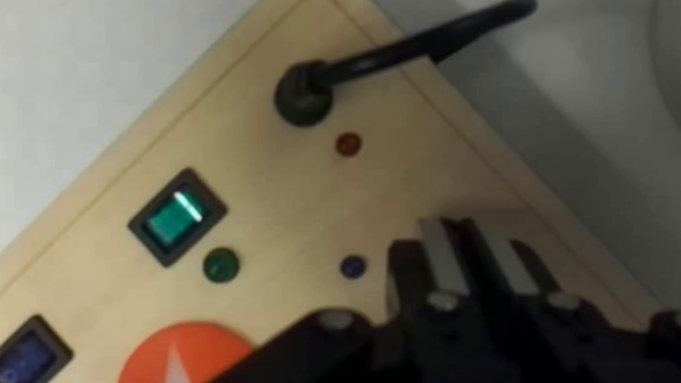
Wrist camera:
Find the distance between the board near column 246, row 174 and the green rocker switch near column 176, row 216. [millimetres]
roughly 20 millimetres
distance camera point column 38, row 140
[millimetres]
roughly 213 millimetres
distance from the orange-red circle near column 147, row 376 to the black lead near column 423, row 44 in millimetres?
roughly 104 millimetres
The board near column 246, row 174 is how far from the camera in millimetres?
roughly 178 millimetres
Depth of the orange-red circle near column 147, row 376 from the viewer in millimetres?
roughly 184 millimetres
